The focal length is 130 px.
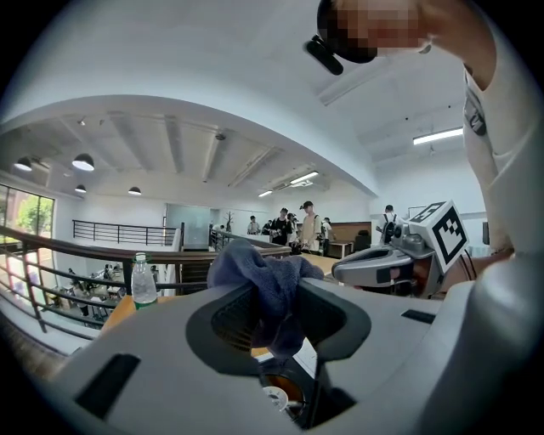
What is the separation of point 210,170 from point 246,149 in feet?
7.239

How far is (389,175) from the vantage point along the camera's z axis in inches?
110.95

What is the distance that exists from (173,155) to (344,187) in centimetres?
612.3

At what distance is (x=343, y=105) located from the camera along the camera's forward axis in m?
1.812

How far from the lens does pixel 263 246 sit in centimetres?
149.5

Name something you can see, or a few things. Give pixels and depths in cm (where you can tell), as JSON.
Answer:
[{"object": "burner", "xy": [276, 396]}, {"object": "cloth", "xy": [267, 285], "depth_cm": 8.8}]

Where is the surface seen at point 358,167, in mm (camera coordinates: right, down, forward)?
(1777, -1012, 2277)

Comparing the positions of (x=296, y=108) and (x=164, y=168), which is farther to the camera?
(x=164, y=168)

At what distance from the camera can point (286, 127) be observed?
124.8 centimetres

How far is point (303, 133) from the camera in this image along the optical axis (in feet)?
4.593

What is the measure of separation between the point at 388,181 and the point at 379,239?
1675 millimetres

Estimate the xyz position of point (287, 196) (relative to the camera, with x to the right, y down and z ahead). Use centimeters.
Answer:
(78.3, -101.6, 644.3)

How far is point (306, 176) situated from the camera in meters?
3.911

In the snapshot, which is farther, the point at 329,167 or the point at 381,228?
the point at 381,228

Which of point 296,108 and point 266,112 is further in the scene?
point 296,108

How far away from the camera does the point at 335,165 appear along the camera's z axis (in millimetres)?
1716

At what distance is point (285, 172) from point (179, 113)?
4.353 m

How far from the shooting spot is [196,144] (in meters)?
3.319
